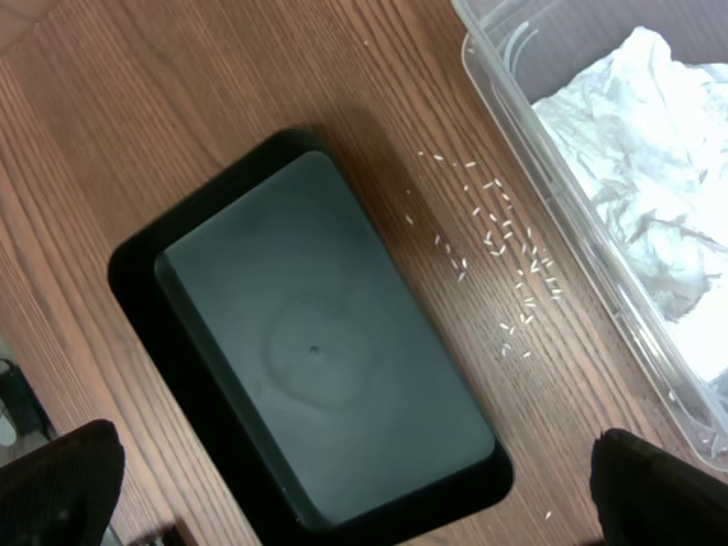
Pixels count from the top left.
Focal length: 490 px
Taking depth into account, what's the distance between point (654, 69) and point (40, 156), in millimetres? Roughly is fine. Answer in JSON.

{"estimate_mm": 443}

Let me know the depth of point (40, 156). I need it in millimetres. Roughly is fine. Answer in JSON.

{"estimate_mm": 397}

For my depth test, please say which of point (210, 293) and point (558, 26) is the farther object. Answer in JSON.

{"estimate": "point (210, 293)"}

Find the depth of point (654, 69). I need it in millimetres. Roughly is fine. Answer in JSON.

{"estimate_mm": 271}

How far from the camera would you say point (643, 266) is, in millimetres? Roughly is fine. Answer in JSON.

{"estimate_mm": 236}

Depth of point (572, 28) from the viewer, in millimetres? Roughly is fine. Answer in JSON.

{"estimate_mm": 302}

